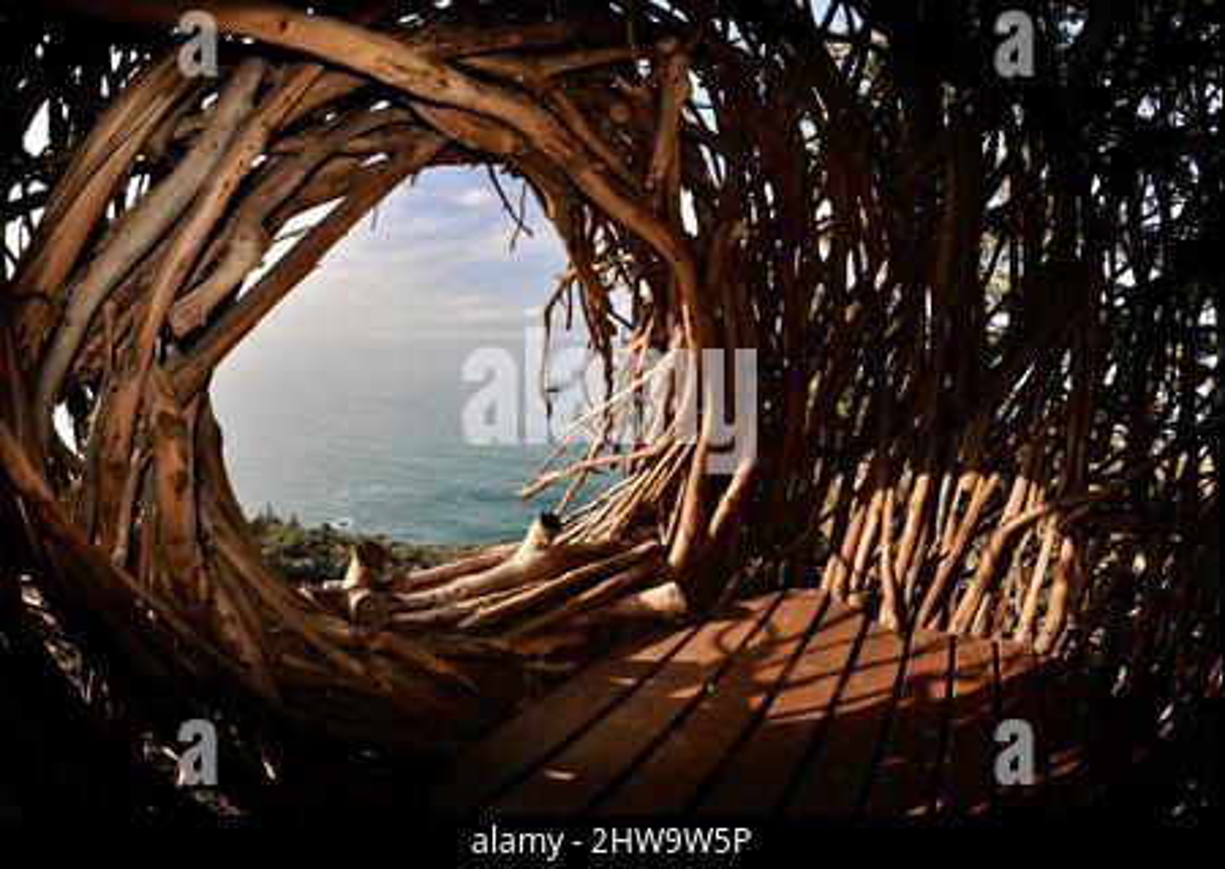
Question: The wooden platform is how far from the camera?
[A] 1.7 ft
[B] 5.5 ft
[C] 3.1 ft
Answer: B

